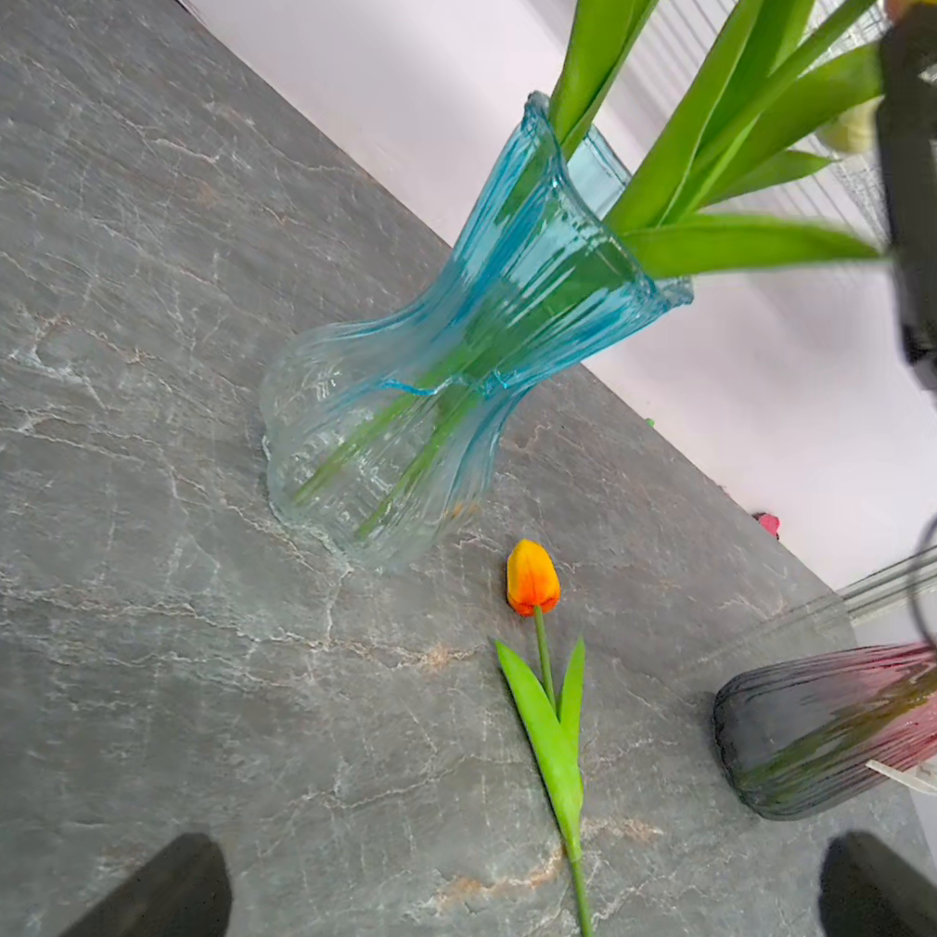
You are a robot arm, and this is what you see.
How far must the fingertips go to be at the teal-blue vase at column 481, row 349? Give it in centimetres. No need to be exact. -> 19cm
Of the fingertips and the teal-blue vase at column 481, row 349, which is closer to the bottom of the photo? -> The fingertips
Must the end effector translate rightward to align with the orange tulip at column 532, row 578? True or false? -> True
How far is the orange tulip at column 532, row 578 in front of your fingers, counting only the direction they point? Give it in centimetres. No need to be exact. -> 26cm
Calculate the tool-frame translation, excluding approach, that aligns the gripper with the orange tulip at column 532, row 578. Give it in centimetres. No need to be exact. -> Right: 1cm; down: 11cm
